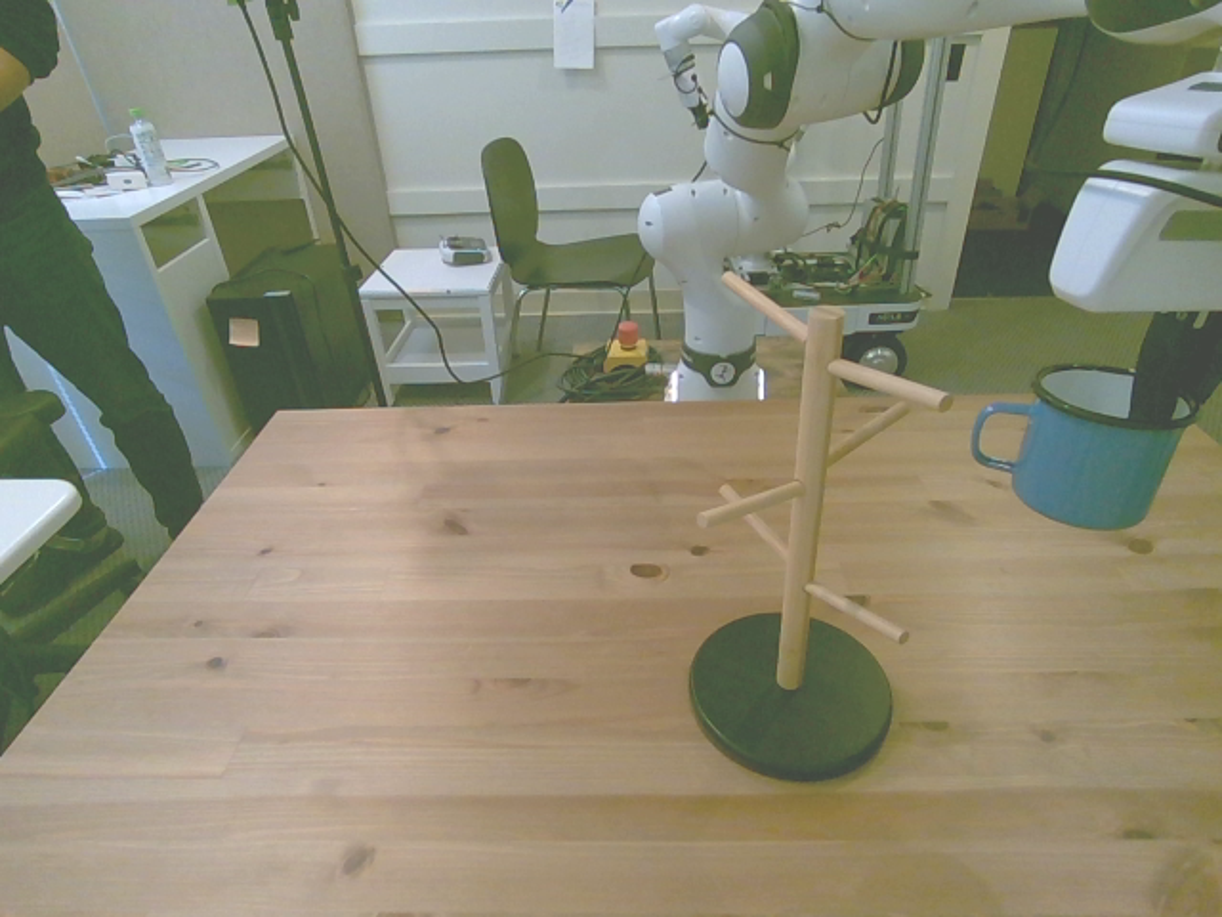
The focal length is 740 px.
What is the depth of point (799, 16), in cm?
69.9
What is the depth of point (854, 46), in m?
0.709
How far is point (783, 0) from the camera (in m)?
0.694
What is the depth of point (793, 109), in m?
0.746
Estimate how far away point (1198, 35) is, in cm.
42.1
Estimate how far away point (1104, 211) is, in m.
0.385
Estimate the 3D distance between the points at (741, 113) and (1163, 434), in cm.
49.6
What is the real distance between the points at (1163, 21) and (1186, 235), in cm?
12.2
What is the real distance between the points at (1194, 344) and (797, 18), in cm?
47.2
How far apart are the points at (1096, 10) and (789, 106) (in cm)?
34.1
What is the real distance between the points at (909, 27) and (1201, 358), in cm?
35.0
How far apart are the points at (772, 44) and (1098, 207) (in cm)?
41.9
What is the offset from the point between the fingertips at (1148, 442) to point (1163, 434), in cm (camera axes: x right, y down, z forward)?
-0.2, -0.4, -1.5
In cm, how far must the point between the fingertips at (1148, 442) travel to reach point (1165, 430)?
1.8
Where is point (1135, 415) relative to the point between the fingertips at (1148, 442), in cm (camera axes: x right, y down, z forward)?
-1.2, -1.7, -0.4
